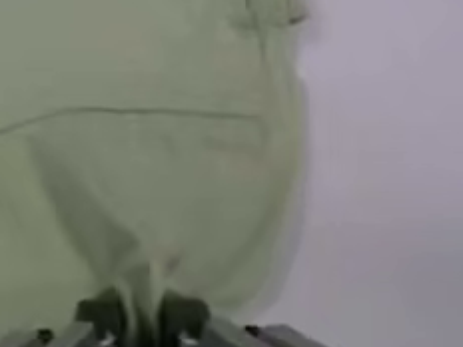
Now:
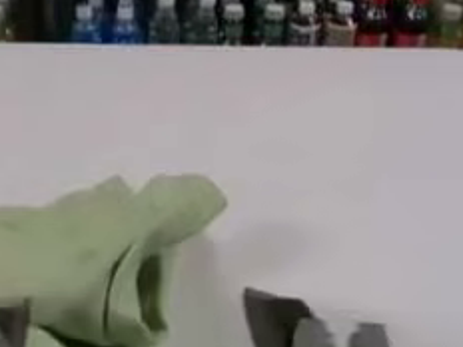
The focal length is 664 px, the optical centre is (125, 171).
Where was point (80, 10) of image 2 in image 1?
out of view
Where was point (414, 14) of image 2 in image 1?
out of view
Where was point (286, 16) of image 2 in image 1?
out of view
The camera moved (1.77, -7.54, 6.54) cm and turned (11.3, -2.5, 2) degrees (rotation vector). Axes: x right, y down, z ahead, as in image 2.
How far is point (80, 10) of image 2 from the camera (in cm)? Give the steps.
In image 1: out of view, so can't triangulate
Estimated depth ~ 134.6 cm
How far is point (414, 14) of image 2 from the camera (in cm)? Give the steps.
In image 1: out of view, so can't triangulate
Estimated depth ~ 129.5 cm
